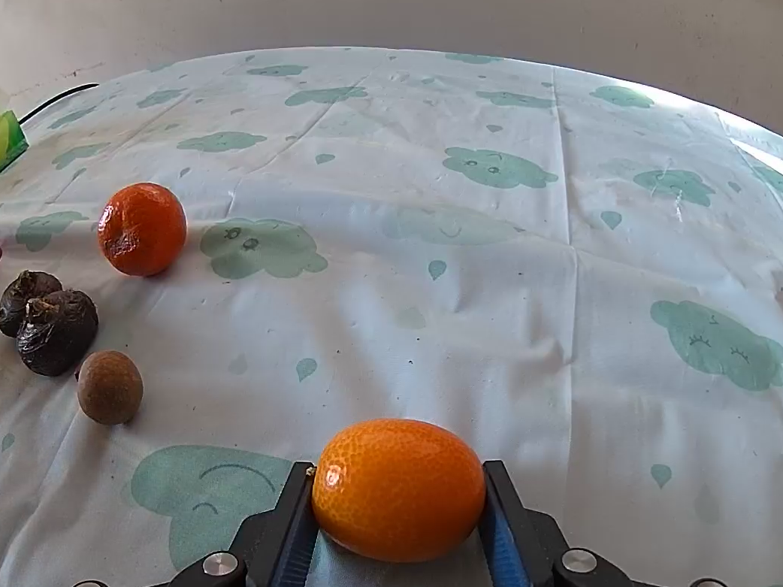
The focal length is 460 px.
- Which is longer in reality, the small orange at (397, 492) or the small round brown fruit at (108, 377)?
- The small orange
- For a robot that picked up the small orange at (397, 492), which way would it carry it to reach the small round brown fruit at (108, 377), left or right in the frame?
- Left
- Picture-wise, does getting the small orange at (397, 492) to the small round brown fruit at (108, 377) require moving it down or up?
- Up
